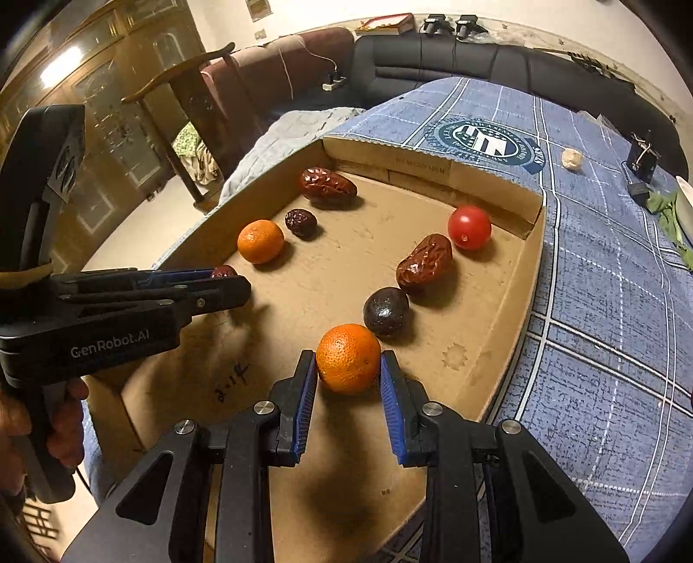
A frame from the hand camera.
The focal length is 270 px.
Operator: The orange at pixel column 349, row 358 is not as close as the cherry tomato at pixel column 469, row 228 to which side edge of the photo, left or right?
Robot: right
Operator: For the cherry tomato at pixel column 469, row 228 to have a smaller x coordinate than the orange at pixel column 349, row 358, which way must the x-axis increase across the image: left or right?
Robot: left
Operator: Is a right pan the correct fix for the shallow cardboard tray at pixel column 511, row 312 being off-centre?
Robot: yes
